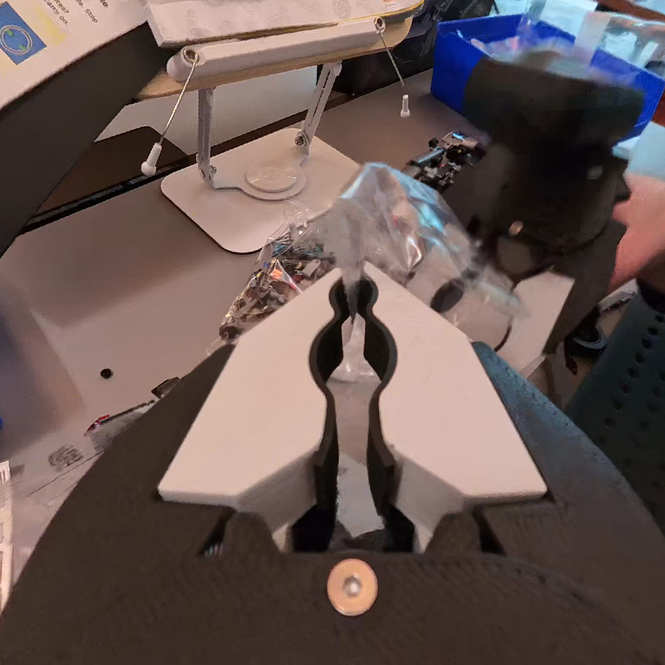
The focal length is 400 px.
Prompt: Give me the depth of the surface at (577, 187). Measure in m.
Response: 0.185 metres

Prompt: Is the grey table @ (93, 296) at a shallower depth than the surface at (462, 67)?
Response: yes

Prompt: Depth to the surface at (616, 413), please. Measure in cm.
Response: 32.5 centimetres

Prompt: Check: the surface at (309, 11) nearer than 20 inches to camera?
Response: yes

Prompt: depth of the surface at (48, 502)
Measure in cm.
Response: 29.2 centimetres

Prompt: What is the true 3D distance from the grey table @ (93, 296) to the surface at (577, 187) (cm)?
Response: 39.8 centimetres

